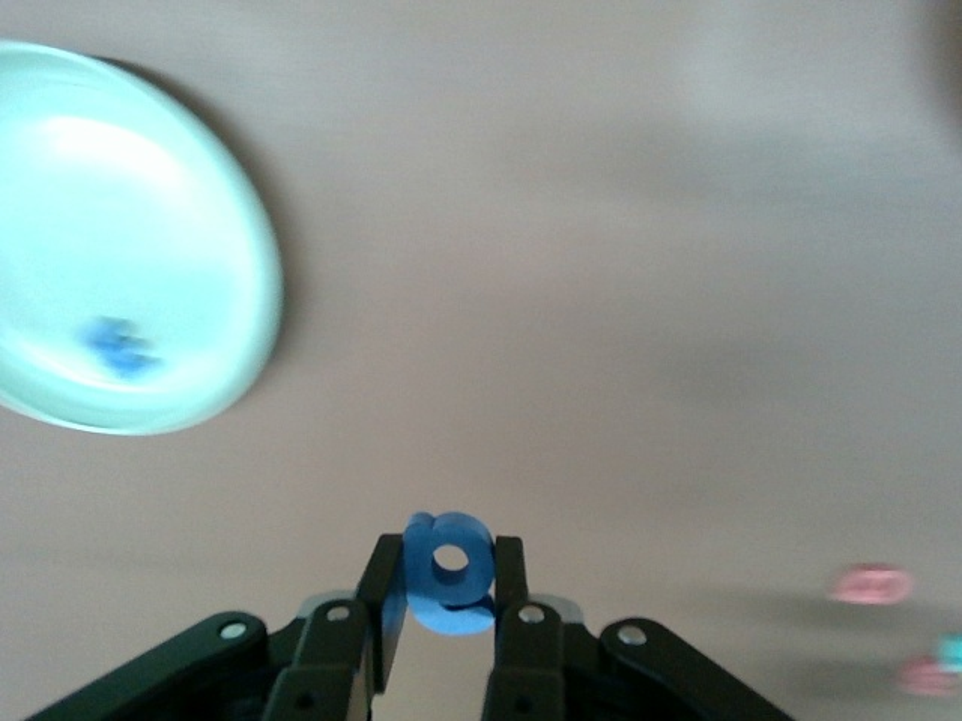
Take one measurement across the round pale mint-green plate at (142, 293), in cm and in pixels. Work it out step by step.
Physical span ≈ 18.8 cm
Opposite edges: (141, 80), (141, 433)
Span in the image = 433 − 80 = 353 px
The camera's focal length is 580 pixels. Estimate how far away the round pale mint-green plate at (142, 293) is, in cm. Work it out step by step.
Depth = focal length × physical span / span in the image = 580 × 18.8 / 353 = 30.9 cm
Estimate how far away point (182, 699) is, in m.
0.09
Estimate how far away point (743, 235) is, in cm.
31.5
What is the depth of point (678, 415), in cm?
36.0
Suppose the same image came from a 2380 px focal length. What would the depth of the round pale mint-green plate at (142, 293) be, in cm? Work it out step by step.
Depth = focal length × physical span / span in the image = 2380 × 18.8 / 353 = 126.8 cm
